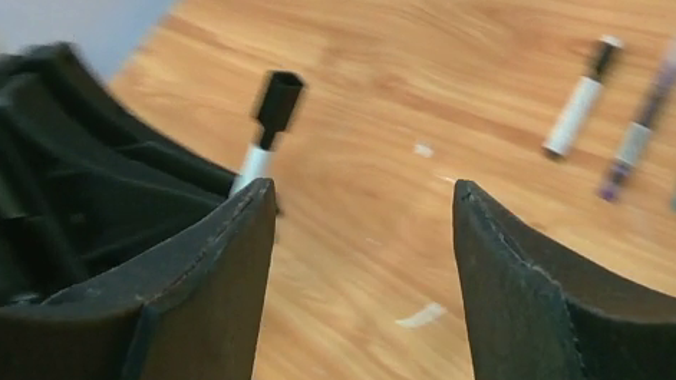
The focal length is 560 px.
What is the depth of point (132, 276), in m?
0.083
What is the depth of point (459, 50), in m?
0.508
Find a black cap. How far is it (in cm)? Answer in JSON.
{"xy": [283, 88], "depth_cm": 22.1}
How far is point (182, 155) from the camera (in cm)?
25.0
